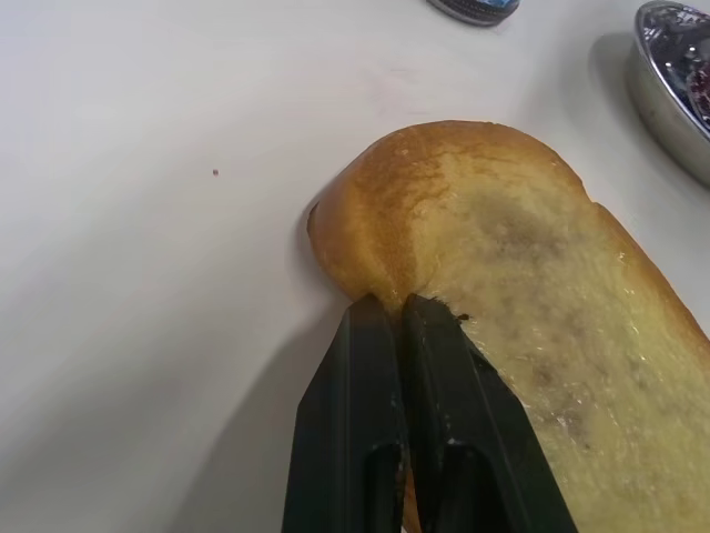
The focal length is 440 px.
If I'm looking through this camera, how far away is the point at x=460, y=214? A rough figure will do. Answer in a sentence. The camera sees the point at x=460, y=214 at a depth of 0.11 meters.
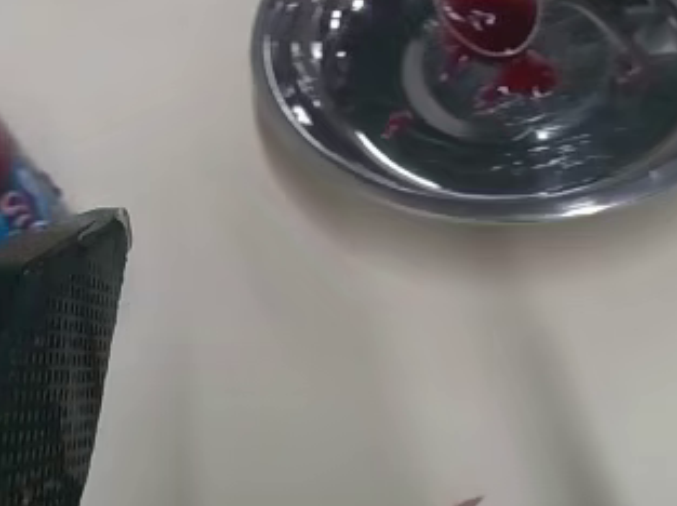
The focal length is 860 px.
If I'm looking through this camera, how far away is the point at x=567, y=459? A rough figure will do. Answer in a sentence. The camera sees the point at x=567, y=459 at a depth of 0.18 meters.
